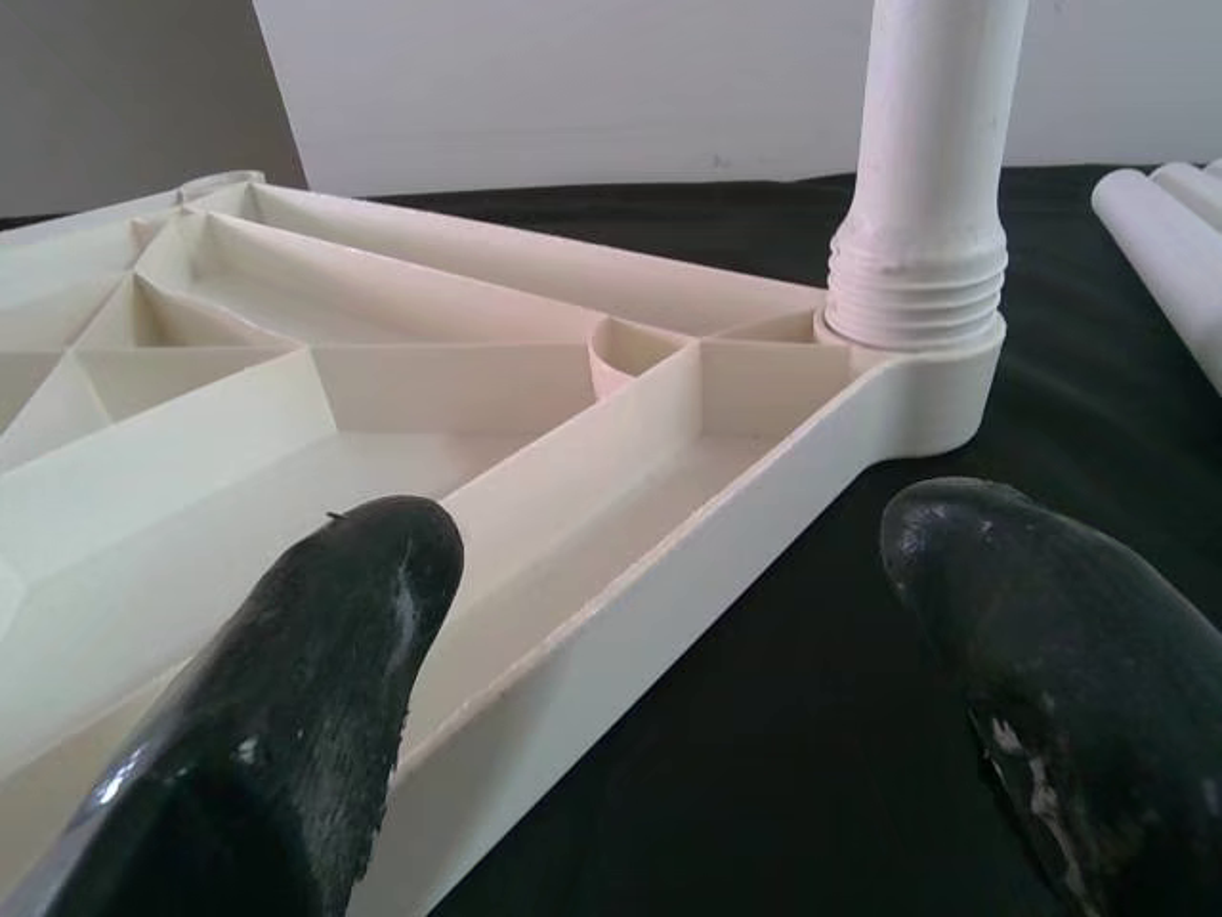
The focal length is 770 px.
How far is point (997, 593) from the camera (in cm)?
7.4
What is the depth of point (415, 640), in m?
0.080
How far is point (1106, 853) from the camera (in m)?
0.060
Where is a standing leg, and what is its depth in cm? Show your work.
Pixel: (927, 170)
Edges: (858, 164), (997, 179)
Size in the image = √((997 − 858)² + (179 − 164)²) = 140 px
Actual size ≈ 3.4 cm
Depth = focal length × actual size ÷ size in the image = 770 × 3.4 ÷ 140 = 18.7 cm
